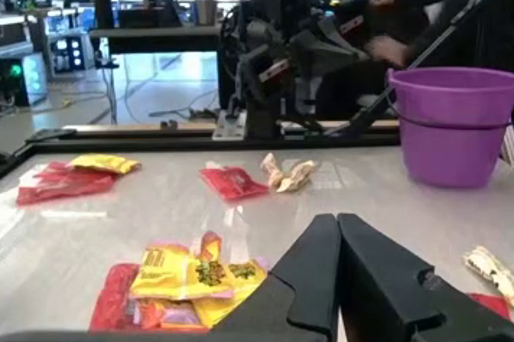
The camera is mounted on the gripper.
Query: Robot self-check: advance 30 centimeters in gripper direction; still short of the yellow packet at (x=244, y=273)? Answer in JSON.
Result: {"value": false}
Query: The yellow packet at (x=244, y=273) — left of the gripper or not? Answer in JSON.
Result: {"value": true}
